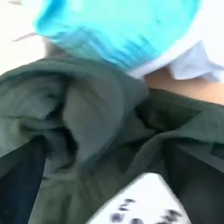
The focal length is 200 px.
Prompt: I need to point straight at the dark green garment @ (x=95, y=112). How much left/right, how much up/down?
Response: left 0.3 inches and up 0.8 inches

